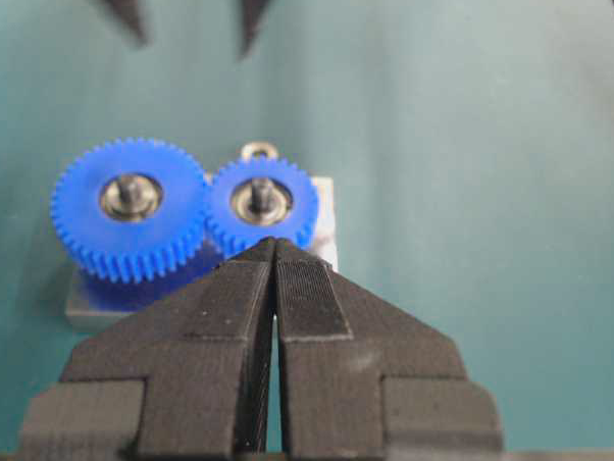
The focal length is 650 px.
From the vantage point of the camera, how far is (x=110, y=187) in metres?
0.311

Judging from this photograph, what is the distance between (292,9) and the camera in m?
0.492

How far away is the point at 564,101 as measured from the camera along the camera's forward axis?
1.478ft

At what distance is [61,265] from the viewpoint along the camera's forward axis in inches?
13.79

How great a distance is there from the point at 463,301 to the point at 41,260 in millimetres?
231

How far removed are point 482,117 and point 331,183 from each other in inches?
4.71

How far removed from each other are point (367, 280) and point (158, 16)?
0.264 meters

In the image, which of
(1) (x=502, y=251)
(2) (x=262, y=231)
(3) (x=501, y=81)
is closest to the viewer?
(2) (x=262, y=231)

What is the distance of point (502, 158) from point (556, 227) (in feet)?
0.190

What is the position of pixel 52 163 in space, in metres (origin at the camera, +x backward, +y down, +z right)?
(-0.391, -0.041, -0.155)

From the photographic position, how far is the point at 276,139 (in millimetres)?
414

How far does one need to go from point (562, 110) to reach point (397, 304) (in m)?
0.199

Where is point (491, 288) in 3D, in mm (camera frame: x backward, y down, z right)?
(-360, 32, 101)

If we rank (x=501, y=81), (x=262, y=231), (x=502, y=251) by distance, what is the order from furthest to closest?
1. (x=501, y=81)
2. (x=502, y=251)
3. (x=262, y=231)

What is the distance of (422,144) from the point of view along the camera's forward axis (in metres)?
0.419

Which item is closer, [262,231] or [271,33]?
[262,231]

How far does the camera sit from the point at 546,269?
0.369m

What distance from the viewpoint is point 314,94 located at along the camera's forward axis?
0.440 metres

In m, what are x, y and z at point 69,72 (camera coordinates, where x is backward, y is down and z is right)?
(-0.438, -0.108, -0.162)

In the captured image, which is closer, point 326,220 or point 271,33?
point 326,220

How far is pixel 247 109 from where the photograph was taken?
42.8 centimetres

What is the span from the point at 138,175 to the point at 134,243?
0.135ft

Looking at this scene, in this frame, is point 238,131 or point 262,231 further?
point 238,131
